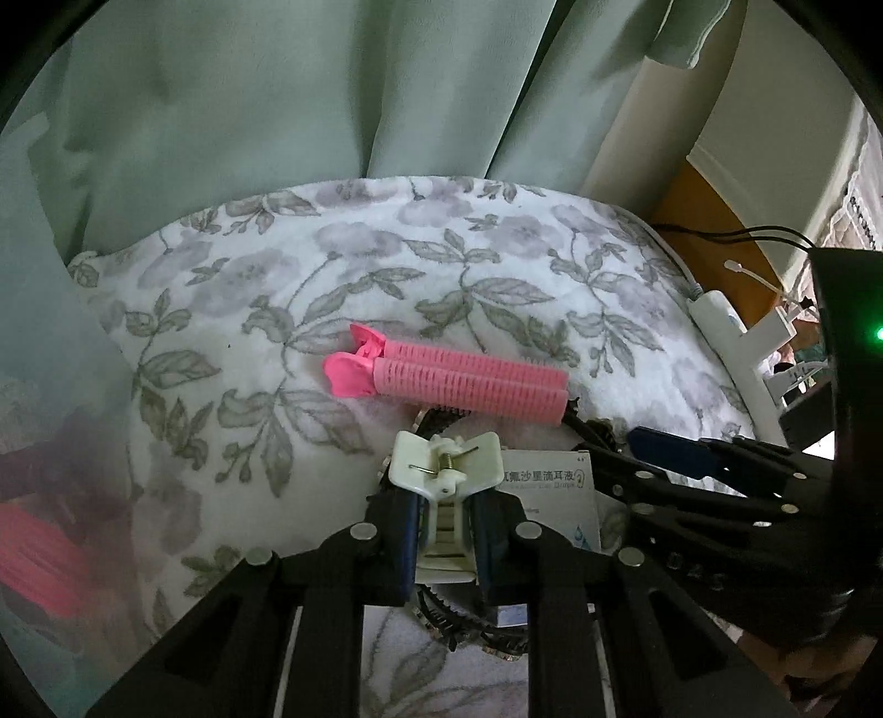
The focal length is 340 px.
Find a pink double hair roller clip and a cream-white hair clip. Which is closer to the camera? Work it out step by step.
Pink double hair roller clip: at (453, 379), depth ≈ 13.9 cm
Cream-white hair clip: at (445, 470), depth ≈ 10.4 cm
Depths: 10.4 < 13.9
Answer: cream-white hair clip
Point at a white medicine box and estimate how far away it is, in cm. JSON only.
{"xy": [547, 481], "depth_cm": 12.1}
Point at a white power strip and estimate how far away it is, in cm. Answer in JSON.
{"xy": [718, 318], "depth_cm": 21.9}
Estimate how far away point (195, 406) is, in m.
0.144
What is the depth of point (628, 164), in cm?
27.8
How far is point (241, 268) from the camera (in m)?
0.195
